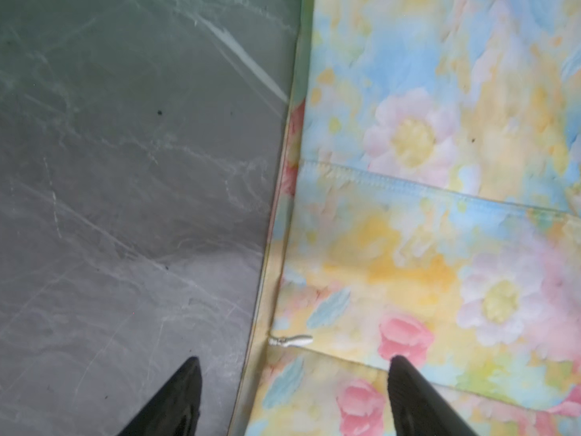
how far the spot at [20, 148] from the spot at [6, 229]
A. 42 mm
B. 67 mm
A
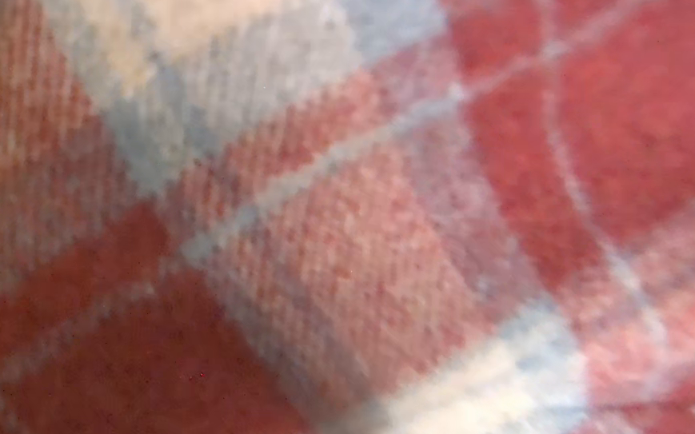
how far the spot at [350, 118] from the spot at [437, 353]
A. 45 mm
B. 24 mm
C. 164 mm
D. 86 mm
A
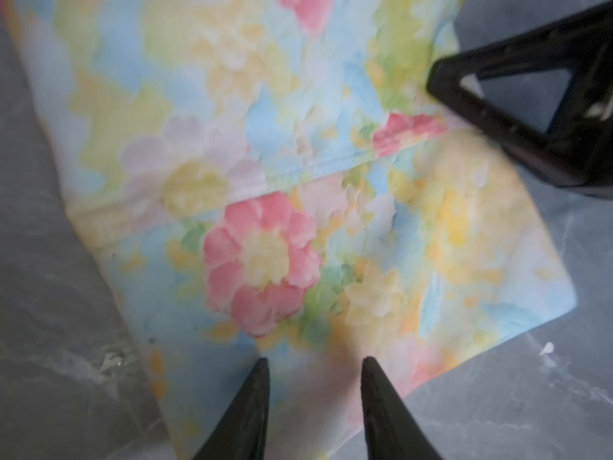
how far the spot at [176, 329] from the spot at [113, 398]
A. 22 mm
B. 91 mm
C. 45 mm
C
